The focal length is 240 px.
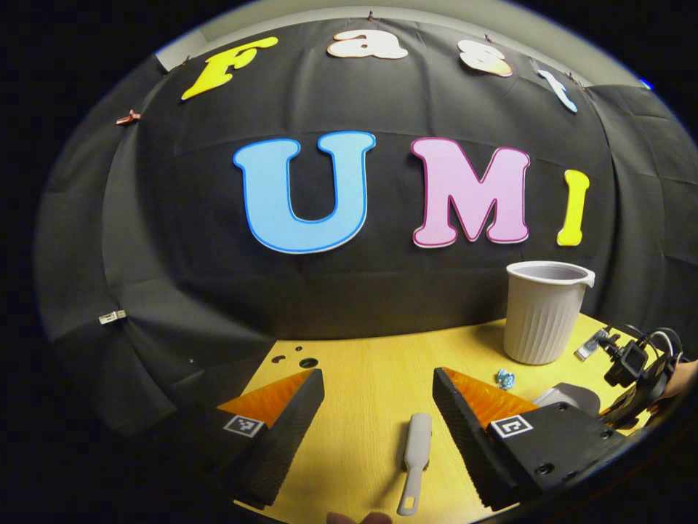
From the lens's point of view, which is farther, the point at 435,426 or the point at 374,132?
the point at 374,132

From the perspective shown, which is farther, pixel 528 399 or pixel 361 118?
pixel 361 118

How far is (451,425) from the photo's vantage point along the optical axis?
82mm

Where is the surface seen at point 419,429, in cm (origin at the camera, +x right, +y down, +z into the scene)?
(9.3, 28.1, 24.6)

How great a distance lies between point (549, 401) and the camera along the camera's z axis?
7.60 inches

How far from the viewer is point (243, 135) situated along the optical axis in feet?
1.336

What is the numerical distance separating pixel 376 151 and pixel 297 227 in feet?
0.804

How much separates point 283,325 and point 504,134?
82.7 cm

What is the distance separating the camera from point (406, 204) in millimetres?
469

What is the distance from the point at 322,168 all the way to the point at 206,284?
1.382 ft

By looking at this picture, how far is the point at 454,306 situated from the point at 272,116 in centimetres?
70.3

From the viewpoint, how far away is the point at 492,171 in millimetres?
438

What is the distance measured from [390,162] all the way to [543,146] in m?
0.490

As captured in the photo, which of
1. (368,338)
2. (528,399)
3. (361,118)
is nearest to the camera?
(528,399)

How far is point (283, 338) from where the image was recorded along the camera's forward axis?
619mm

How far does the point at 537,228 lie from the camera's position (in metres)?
0.475

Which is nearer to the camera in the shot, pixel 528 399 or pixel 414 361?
pixel 528 399

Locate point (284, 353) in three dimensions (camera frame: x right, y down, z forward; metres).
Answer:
(-0.186, 0.284, 0.585)

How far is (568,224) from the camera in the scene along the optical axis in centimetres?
45.6

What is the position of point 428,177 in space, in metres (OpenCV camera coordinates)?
(0.166, -0.209, 0.449)

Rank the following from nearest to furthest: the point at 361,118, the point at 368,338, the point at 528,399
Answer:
1. the point at 528,399
2. the point at 361,118
3. the point at 368,338

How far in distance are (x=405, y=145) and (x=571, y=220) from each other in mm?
571

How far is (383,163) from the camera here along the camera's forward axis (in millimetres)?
443
